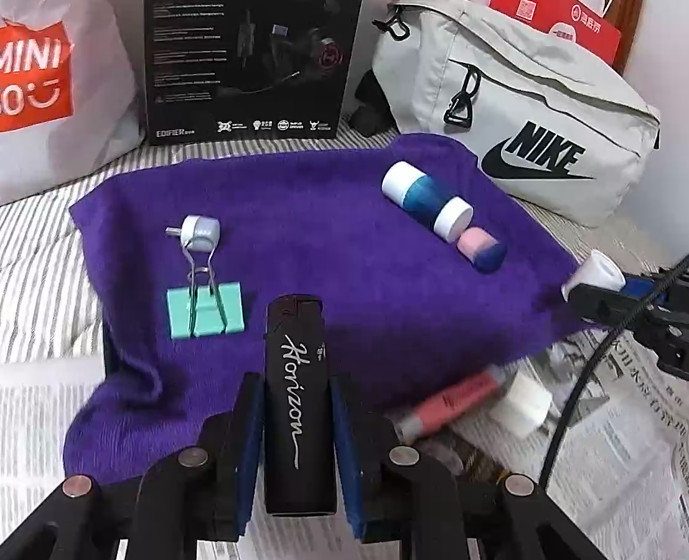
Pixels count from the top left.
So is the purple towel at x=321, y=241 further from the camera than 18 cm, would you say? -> yes
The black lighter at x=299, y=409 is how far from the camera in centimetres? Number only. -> 11
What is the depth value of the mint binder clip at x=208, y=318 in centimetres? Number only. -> 20
